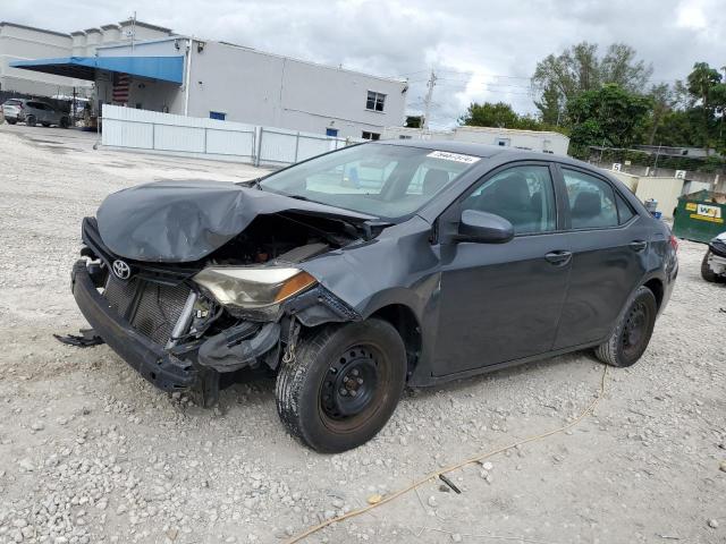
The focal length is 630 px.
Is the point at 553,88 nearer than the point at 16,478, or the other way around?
the point at 16,478

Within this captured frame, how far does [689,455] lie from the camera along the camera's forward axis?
12.9 feet

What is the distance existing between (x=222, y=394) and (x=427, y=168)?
1883 mm

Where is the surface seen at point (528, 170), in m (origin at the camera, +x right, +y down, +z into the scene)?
(1.08, -0.67, 4.16)

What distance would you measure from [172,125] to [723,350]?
964 inches

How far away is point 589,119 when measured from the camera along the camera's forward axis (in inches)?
1510

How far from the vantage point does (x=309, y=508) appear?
2955 millimetres

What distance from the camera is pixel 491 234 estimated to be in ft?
11.2

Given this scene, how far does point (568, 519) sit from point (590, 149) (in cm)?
3467

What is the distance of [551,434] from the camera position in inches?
157

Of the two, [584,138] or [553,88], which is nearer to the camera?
[584,138]

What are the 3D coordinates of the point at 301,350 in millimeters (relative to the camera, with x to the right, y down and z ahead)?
(-301, 384, 3082)

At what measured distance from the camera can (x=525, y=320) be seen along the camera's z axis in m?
4.05

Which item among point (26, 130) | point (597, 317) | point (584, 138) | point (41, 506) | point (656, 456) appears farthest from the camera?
point (584, 138)

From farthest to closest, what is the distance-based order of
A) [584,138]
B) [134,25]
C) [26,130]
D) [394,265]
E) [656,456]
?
1. [134,25]
2. [584,138]
3. [26,130]
4. [656,456]
5. [394,265]

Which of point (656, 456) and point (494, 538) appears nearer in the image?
point (494, 538)

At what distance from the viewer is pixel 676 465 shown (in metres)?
3.79

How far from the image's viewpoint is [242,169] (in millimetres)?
24328

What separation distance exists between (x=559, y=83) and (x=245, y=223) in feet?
207

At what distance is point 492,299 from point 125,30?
66.4 metres

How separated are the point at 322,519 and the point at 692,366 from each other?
13.5ft

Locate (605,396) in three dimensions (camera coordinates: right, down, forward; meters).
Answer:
(1.79, 0.92, 4.69)

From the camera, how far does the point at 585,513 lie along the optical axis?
3191 millimetres
